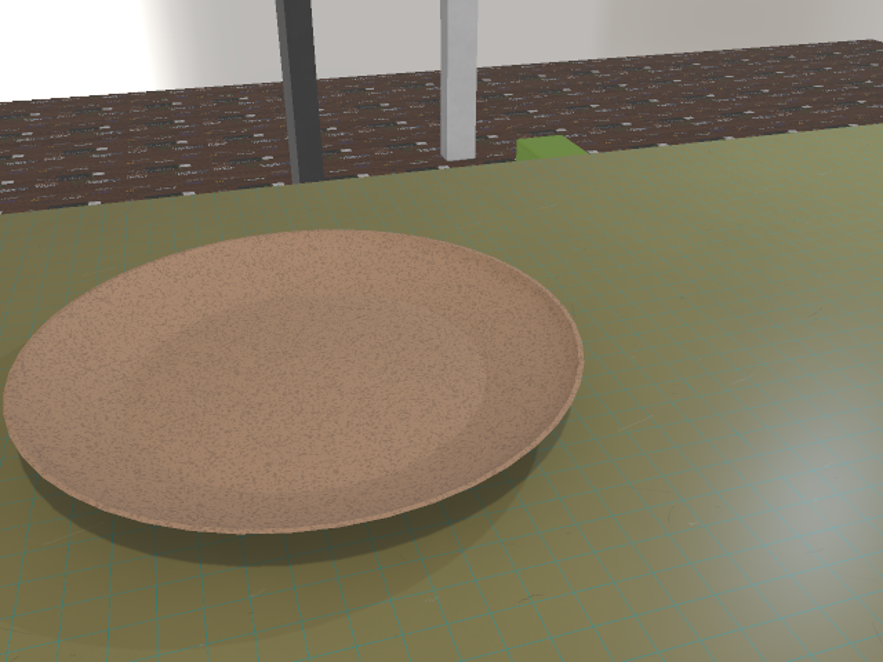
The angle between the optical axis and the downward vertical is 60 degrees.
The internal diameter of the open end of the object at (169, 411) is 21 cm.
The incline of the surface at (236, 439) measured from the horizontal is 0 degrees.
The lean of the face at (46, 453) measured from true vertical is 59 degrees.
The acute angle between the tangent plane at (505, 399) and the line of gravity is 69 degrees.
